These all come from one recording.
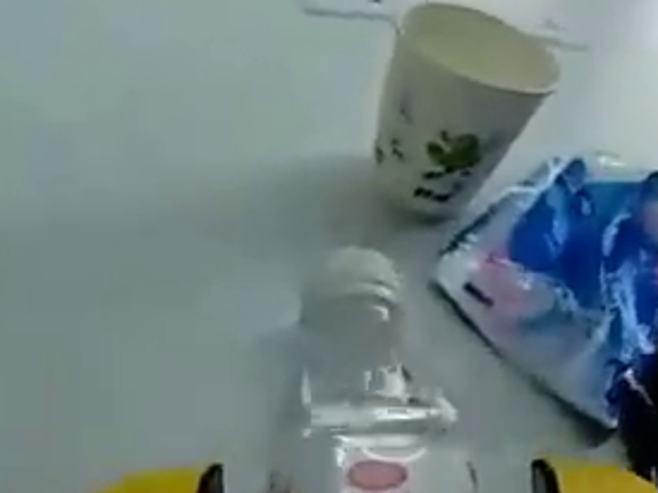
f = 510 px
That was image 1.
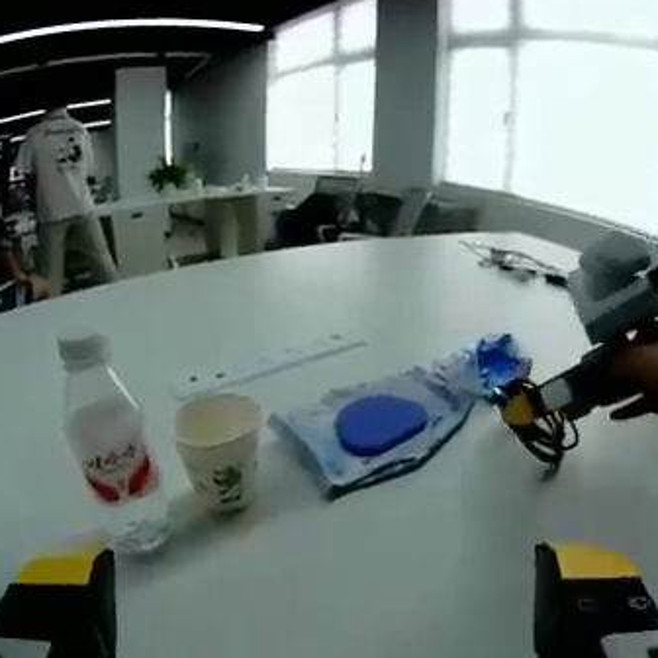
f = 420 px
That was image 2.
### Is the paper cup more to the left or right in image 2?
Left

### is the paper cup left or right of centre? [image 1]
Right

